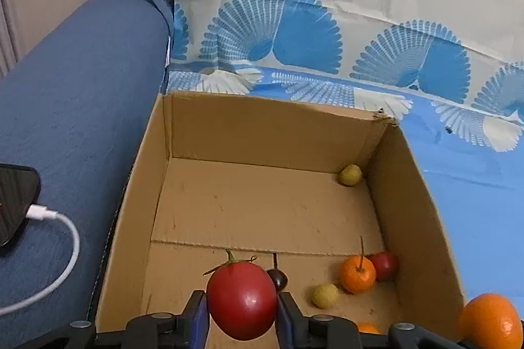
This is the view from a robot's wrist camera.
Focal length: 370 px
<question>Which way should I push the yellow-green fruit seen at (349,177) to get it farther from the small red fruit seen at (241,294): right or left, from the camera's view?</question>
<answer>right</answer>
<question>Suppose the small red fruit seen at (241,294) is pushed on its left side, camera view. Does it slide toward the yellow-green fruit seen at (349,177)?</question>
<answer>yes</answer>
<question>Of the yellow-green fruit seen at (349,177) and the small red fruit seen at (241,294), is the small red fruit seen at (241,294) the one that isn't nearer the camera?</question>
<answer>no</answer>
